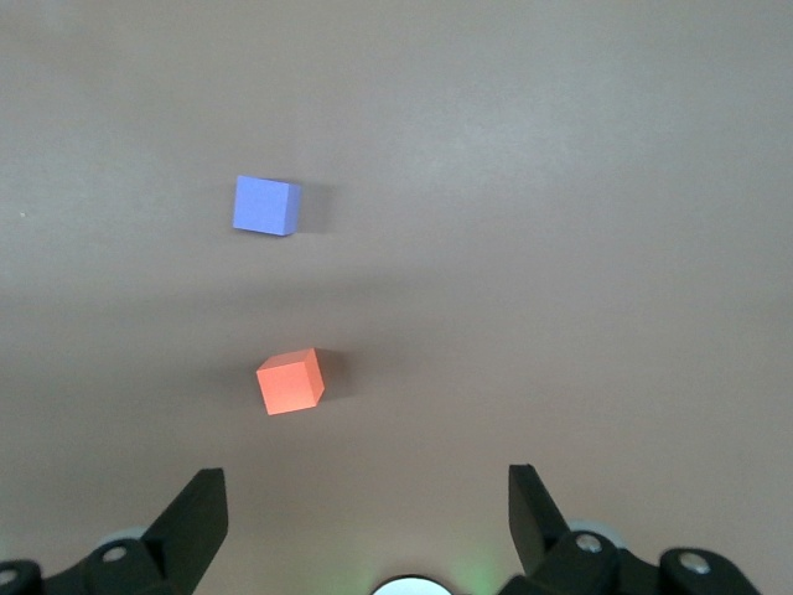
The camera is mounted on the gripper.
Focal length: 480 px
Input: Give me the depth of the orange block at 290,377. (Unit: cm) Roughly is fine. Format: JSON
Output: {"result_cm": 60}
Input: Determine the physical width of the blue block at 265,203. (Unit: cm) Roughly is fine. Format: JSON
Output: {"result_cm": 8}
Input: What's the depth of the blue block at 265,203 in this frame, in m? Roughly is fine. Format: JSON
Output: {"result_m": 0.56}
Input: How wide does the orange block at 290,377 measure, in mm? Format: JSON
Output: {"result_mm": 77}
